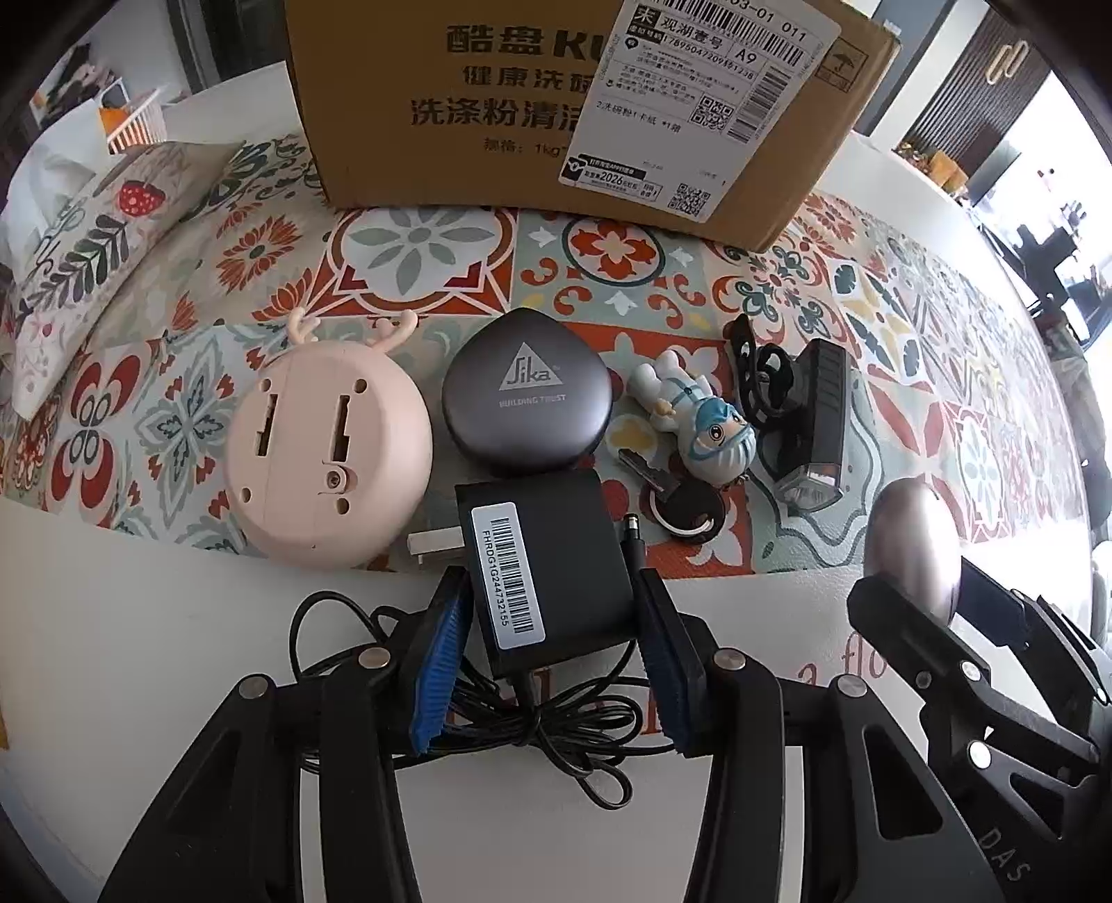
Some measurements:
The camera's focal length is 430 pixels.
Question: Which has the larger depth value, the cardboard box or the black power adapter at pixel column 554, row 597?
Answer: the cardboard box

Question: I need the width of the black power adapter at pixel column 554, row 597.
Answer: 40 mm

